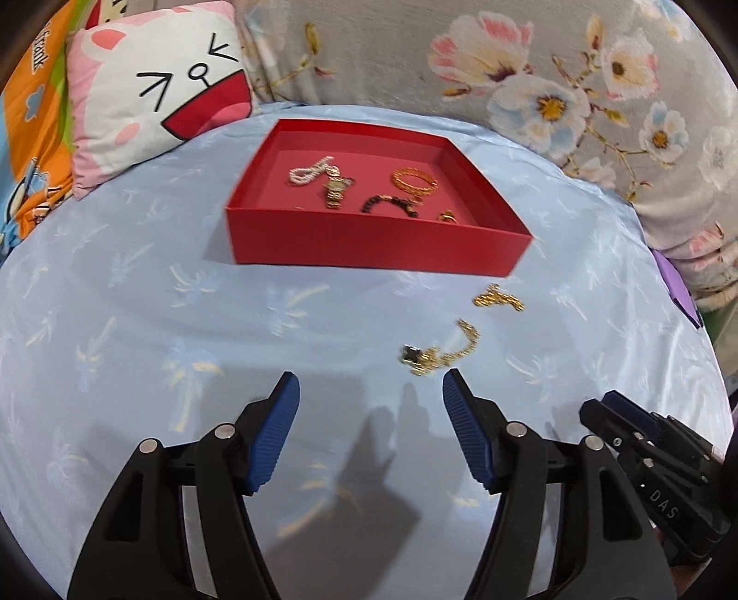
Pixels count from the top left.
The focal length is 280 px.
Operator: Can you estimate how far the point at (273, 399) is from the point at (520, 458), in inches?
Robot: 3.2 inches
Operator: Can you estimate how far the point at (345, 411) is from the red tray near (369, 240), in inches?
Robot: 4.5 inches
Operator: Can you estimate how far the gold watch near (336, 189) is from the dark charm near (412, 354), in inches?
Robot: 7.1 inches
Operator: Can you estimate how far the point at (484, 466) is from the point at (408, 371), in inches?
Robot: 4.0 inches
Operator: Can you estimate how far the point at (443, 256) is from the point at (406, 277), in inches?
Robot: 1.3 inches
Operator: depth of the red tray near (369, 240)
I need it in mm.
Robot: 197 millimetres
